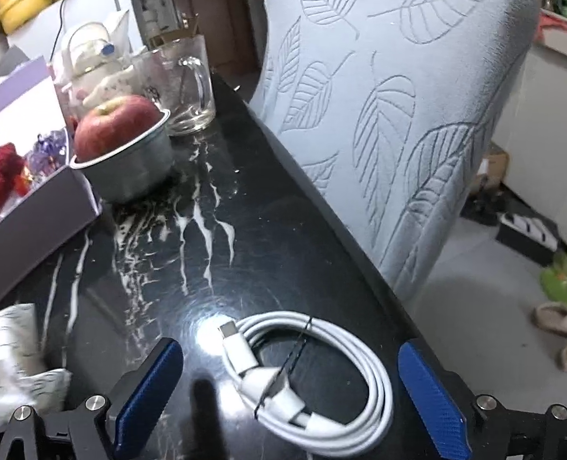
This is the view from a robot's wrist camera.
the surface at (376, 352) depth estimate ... 11.5 centimetres
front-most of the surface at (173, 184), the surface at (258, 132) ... The surface at (173, 184)
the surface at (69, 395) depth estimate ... 11.0 centimetres
